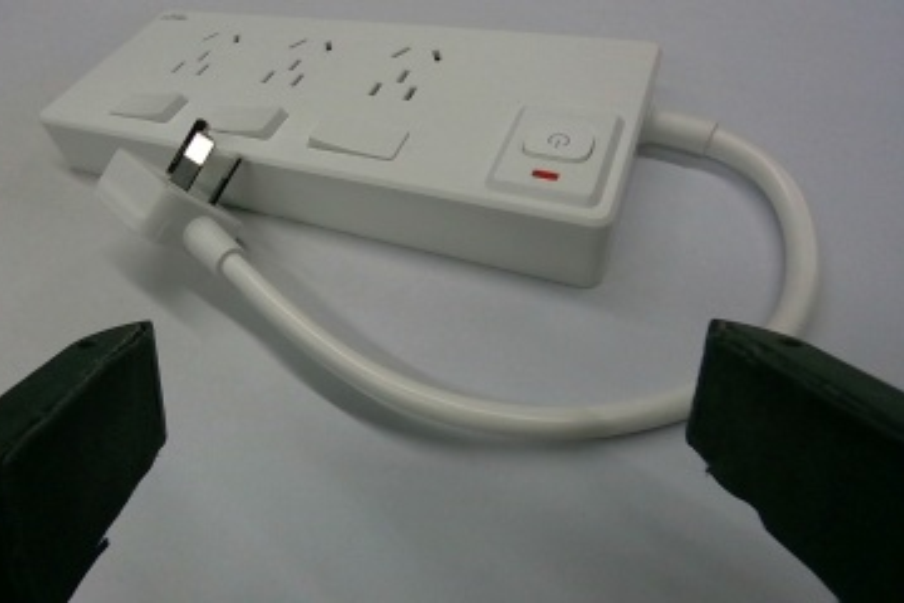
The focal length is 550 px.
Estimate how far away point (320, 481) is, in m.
0.13
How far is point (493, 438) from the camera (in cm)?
12.9
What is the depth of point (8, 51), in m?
0.32
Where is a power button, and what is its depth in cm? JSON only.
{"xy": [561, 141], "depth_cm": 14.9}
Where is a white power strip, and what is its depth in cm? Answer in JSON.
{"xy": [435, 139], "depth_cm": 16.2}
